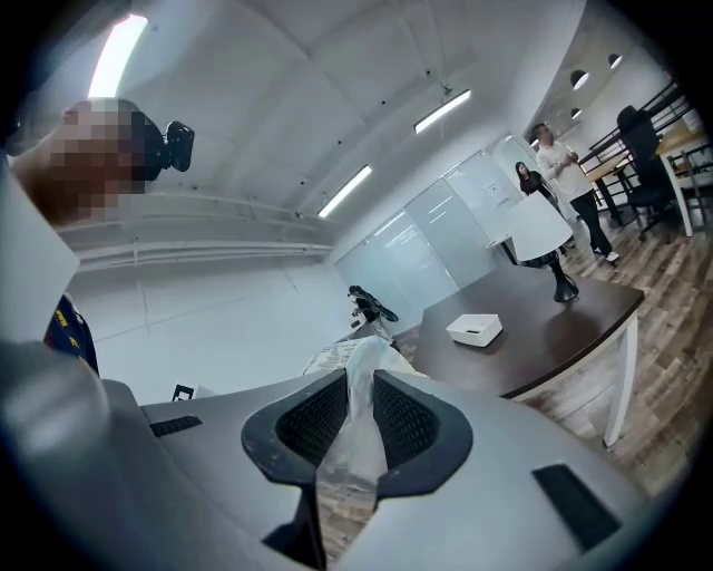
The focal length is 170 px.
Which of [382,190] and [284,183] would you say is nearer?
[284,183]

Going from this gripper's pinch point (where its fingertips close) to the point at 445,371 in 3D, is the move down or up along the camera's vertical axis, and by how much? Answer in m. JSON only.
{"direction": "down", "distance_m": 0.253}

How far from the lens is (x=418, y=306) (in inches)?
139.91

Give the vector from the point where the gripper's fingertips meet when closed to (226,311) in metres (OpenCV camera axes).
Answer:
(-1.861, 0.299, 1.904)

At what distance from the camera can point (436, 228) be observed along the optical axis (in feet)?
10.267

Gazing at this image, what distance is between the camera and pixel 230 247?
77.02 inches

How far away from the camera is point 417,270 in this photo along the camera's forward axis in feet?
11.278

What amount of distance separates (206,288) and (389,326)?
3.642 meters

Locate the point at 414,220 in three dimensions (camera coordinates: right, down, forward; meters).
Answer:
(1.172, -1.388, 3.272)

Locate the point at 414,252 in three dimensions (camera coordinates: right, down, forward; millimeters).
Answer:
(1183, -719, 3396)

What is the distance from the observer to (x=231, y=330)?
76.38 inches

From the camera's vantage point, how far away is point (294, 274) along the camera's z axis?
3318mm

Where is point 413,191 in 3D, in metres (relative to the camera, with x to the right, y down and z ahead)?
(1.157, -2.006, 3.160)

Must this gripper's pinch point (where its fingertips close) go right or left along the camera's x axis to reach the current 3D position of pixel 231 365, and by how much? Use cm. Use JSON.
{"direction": "left", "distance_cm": 161.1}

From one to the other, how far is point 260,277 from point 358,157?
2.895m

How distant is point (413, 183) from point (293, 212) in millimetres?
2504

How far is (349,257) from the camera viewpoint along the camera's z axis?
404.4 centimetres

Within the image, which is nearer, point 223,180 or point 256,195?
point 223,180

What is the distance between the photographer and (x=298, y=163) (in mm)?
2424

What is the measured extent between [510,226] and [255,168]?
4601 millimetres

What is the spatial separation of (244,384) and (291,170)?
337.1 centimetres

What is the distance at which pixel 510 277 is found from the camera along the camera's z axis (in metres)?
0.830

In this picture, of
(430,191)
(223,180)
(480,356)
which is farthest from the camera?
(430,191)

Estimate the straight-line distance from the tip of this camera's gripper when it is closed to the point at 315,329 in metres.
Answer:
3.088

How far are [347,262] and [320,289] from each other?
0.980 meters

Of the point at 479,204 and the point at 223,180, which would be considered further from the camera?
the point at 479,204

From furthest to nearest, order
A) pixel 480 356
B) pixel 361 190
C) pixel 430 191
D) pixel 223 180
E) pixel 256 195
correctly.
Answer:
pixel 361 190, pixel 430 191, pixel 256 195, pixel 223 180, pixel 480 356
